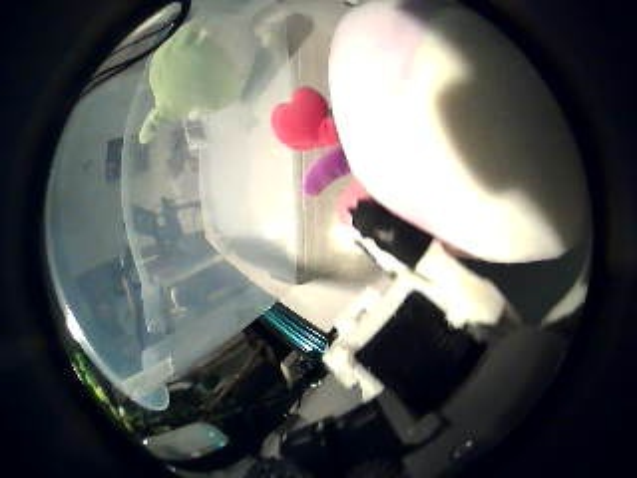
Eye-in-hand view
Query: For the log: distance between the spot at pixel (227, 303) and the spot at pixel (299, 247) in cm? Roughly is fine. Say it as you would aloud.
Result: eight centimetres
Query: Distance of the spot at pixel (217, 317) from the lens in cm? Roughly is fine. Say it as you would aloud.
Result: eight centimetres
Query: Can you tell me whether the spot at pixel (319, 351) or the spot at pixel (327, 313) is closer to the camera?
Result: the spot at pixel (327, 313)
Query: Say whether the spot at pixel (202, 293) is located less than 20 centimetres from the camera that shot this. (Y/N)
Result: Y
